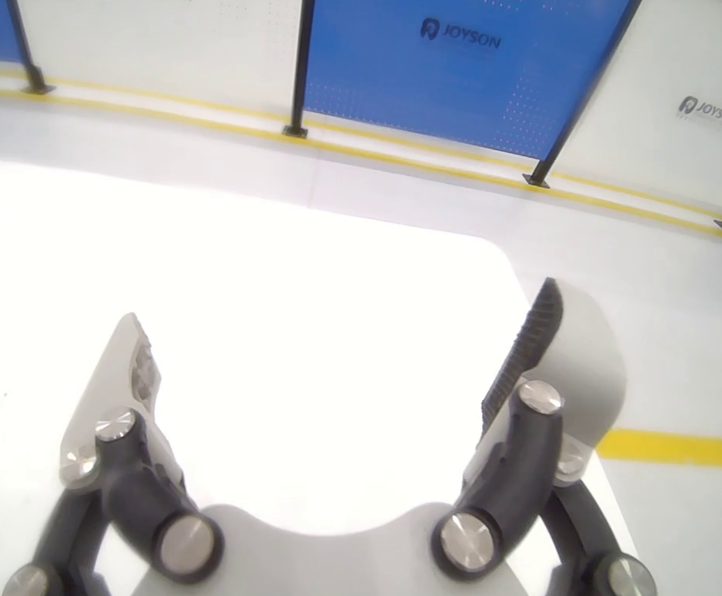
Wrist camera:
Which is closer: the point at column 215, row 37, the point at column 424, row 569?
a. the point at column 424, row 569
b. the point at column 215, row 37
a
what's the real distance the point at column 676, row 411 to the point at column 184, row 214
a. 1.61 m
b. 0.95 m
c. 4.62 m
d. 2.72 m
a
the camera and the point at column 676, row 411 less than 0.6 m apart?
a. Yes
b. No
b
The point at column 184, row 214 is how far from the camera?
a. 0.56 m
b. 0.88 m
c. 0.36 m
c
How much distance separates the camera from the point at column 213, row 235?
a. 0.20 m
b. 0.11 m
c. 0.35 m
c
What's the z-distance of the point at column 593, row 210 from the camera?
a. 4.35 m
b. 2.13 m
b
